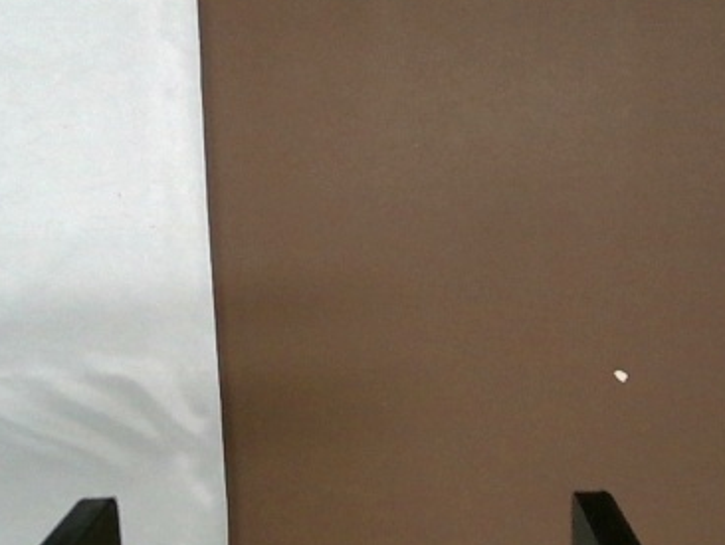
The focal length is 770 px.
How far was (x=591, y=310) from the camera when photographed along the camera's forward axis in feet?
1.888

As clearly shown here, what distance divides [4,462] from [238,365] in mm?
184

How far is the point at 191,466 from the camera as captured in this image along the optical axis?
0.581m

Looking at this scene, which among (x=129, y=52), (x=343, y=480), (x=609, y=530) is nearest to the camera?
(x=609, y=530)

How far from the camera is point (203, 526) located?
0.586 m

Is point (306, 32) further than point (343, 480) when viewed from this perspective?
No

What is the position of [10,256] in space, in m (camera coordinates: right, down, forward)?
(-0.254, -0.012, 0.565)

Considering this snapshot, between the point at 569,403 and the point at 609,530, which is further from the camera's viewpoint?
the point at 569,403

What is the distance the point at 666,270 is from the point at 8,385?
0.495 m

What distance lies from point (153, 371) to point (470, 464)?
0.246 meters

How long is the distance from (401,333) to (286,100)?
192mm

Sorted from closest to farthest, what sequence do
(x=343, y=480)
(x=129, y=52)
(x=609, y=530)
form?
(x=609, y=530), (x=129, y=52), (x=343, y=480)

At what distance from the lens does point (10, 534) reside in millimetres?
586

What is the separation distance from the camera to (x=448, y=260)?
57.0cm

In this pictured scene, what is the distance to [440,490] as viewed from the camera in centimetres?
58.9

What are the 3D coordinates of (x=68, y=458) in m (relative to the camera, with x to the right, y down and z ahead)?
(-0.215, 0.136, 0.580)

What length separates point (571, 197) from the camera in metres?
0.566

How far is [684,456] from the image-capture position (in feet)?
1.931

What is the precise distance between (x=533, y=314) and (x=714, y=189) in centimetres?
16.7

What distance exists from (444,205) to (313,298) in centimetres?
11.9

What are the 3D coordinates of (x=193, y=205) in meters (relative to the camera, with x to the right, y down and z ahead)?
(-0.122, -0.050, 0.562)

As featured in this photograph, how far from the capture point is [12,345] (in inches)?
22.50

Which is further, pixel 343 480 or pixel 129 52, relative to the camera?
pixel 343 480
